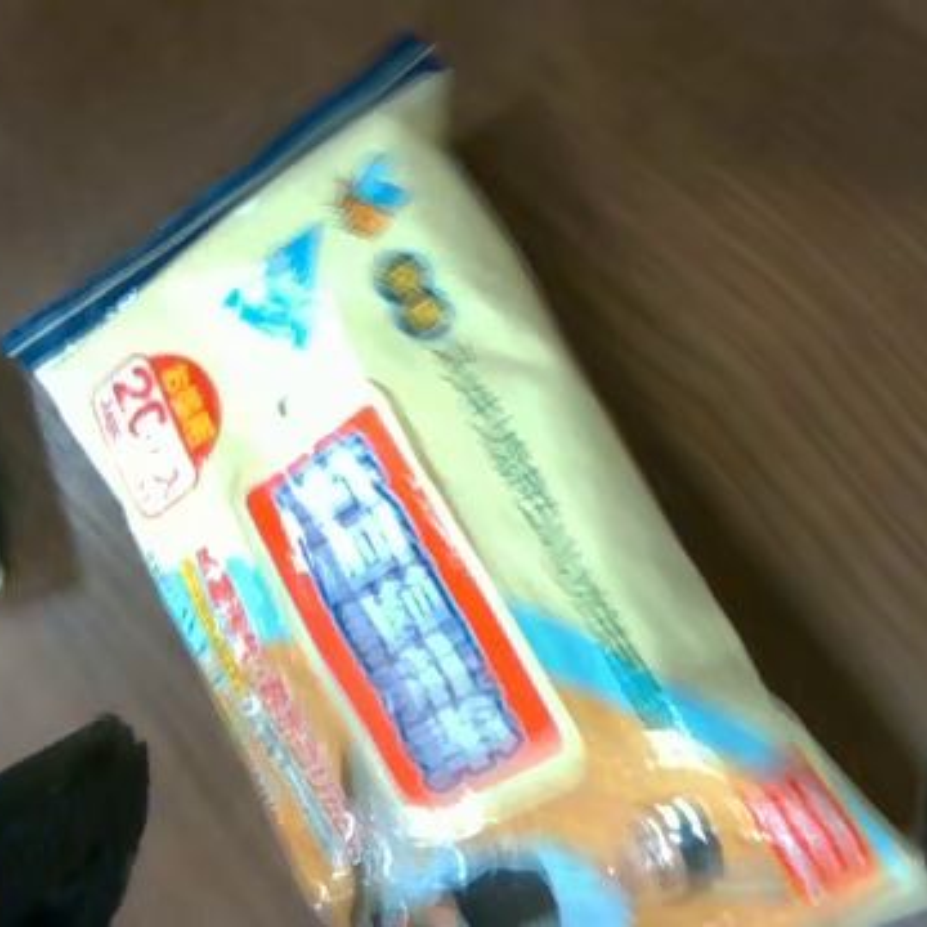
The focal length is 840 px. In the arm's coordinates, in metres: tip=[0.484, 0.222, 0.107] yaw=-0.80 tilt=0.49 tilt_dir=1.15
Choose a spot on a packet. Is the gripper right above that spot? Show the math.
Packet: pixel (529, 755)
Where the gripper would land: (607, 639)
Offset right in the picture ≈ -0.017 m
Offset up in the picture ≈ -0.026 m
Picture right, in the arm's axes = (cos(yaw), sin(yaw)) = (cos(-0.80), sin(-0.80)) = (0.697, -0.717)
Picture up, in the arm's axes = (-sin(yaw), cos(yaw)) = (0.717, 0.697)
Move = offset right · picture right + offset up · picture up = -0.017 · (0.697, -0.717) + (-0.026) · (0.717, 0.697) = (-0.030, -0.006) m
New position = tip + move = (0.484, 0.222) + (-0.030, -0.006) = (0.454, 0.216) m
Length of the move = √((-0.030)² + (-0.006)²) = 0.031 m
Lined up (within 0.02 m)? 0.031 ≥ 0.02, so no
